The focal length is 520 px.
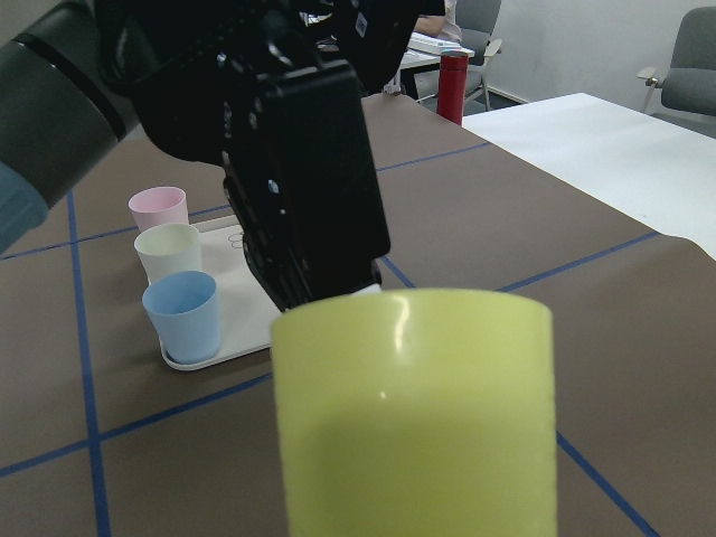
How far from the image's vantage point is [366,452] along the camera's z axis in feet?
0.36

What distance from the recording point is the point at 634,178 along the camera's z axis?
3.808ft

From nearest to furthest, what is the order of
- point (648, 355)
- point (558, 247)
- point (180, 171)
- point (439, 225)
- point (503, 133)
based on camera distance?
point (648, 355), point (558, 247), point (439, 225), point (180, 171), point (503, 133)

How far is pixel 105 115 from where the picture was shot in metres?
0.24

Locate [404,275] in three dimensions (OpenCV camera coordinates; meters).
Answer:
(0.062, 0.012, 0.712)

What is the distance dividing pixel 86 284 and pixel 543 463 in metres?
0.72

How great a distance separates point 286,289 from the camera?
9.16 inches

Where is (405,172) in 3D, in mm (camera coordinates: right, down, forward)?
(87, -177, 976)

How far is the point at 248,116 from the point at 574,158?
1224 mm

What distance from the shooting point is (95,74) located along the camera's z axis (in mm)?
236

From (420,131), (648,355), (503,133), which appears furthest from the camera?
(503,133)

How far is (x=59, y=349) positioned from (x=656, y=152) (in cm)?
132.6

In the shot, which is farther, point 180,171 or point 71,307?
point 180,171

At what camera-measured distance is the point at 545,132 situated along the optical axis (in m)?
1.39

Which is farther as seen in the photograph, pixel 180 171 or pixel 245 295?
pixel 180 171

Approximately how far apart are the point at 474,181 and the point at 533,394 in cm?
85.7

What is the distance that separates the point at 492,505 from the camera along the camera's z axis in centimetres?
11.0

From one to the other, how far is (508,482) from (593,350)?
53.0cm

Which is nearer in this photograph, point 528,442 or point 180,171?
point 528,442

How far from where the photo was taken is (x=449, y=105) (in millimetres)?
1239

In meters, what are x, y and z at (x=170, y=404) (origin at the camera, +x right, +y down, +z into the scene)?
(-0.195, 0.143, 0.536)

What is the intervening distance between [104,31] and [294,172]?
0.11 meters

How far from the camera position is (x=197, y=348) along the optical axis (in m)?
0.57
